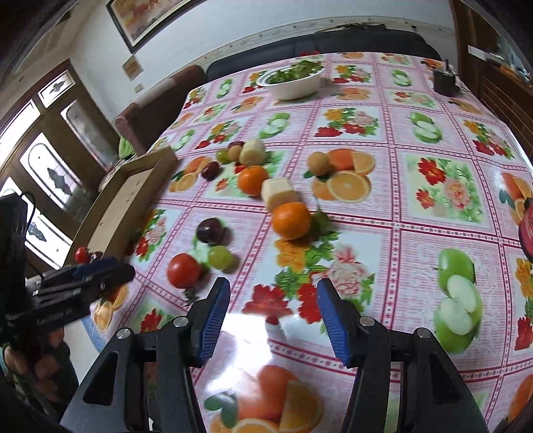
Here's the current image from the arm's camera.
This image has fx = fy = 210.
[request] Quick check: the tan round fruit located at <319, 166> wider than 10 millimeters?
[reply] yes
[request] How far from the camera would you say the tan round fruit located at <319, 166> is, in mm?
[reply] Roughly 208 millimeters.
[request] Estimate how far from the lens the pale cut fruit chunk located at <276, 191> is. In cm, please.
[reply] That's 18.8 centimeters.
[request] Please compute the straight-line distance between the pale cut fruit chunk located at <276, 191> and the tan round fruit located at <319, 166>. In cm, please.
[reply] 6.0 centimeters or so.
